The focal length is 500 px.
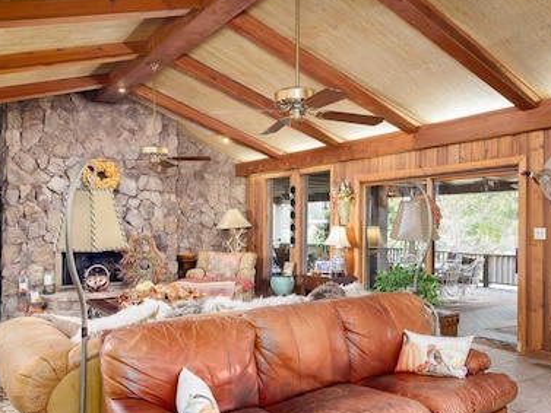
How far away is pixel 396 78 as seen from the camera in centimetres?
529

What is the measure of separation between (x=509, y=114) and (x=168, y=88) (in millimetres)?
4611

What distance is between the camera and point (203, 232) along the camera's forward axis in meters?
9.33

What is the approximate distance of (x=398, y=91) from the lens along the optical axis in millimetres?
5554

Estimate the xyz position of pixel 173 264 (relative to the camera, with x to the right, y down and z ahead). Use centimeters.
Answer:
(-170, 98, 836)

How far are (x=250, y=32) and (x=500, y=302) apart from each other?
4.48 metres

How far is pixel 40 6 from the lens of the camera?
3.90m

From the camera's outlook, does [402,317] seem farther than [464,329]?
No

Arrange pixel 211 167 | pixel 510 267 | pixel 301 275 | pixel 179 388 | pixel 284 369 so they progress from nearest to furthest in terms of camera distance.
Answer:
1. pixel 179 388
2. pixel 284 369
3. pixel 510 267
4. pixel 301 275
5. pixel 211 167

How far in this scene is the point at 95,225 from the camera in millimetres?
3057

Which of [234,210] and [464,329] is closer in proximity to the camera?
[464,329]

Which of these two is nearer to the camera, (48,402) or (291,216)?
(48,402)

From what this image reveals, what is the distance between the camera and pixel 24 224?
726 centimetres

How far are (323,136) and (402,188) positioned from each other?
1423 mm

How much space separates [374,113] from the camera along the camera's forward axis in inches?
234

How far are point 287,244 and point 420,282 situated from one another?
455 centimetres

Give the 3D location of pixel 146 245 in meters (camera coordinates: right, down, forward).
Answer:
(-2.05, 0.64, 8.02)

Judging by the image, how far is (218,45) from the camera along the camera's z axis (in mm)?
5758

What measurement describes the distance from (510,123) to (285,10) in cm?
257

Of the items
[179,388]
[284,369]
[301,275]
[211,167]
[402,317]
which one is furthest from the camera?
[211,167]

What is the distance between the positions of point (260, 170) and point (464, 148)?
13.7 feet

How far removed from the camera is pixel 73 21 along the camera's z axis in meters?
4.08

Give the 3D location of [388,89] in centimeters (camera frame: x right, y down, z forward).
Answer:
(125, -129, 557)
